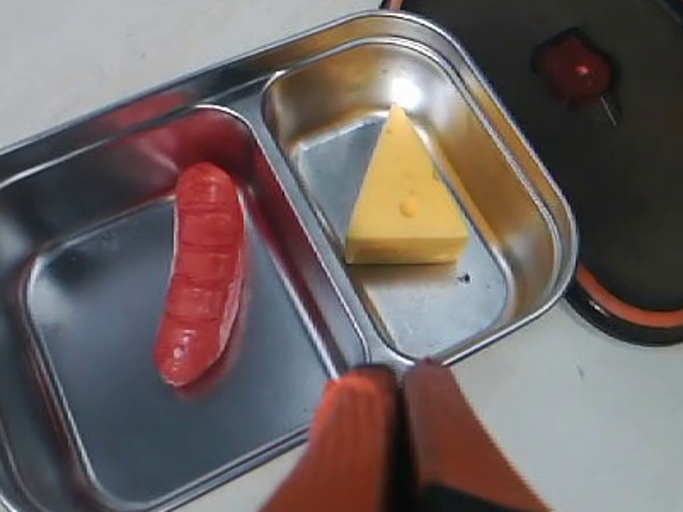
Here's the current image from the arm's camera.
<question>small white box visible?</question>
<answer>No.</answer>
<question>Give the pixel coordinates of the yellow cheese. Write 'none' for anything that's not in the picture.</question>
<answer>407,193</answer>
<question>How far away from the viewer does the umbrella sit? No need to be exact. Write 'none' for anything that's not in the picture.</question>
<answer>none</answer>
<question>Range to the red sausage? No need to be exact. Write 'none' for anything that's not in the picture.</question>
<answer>Approximately 34 cm.</answer>
